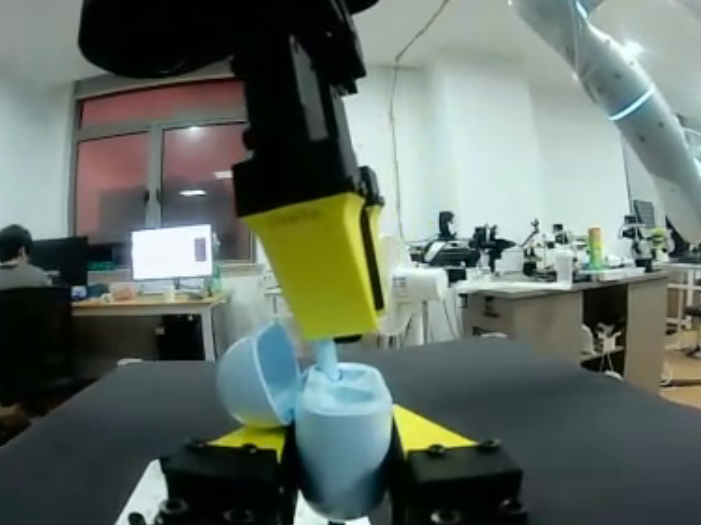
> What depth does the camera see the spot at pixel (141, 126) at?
270.0 cm
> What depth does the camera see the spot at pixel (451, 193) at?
274.7 cm
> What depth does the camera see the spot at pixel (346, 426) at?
7.9 cm
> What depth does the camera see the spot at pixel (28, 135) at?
219.9 cm
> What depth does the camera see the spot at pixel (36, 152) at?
231.7 cm
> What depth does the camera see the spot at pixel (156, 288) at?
220.3 cm
